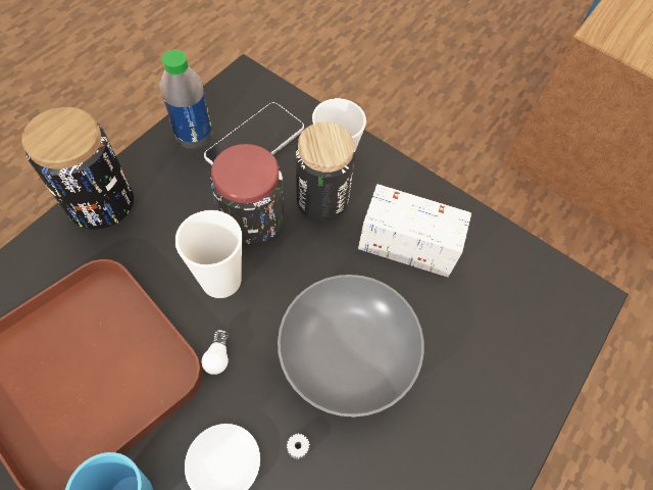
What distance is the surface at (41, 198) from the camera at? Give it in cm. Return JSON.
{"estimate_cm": 166.8}
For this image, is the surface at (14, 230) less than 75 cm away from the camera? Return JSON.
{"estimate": false}
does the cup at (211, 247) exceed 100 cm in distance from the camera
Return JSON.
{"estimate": false}
